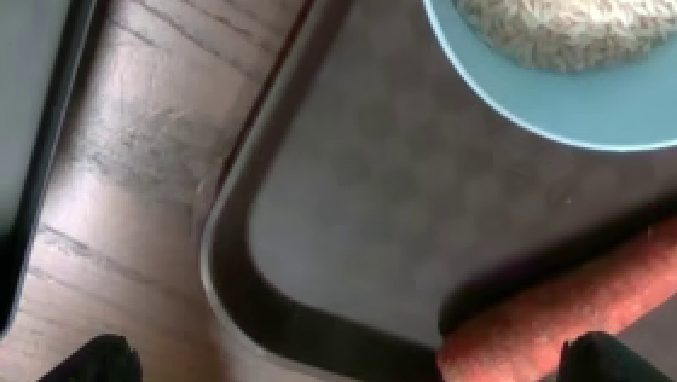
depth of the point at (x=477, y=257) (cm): 27.0
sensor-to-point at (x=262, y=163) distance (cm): 24.3
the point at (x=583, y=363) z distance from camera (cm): 9.1
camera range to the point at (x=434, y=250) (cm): 26.7
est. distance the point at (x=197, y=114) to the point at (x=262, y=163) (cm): 2.5
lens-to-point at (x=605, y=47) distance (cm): 21.5
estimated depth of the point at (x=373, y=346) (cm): 28.2
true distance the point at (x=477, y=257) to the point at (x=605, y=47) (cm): 8.7
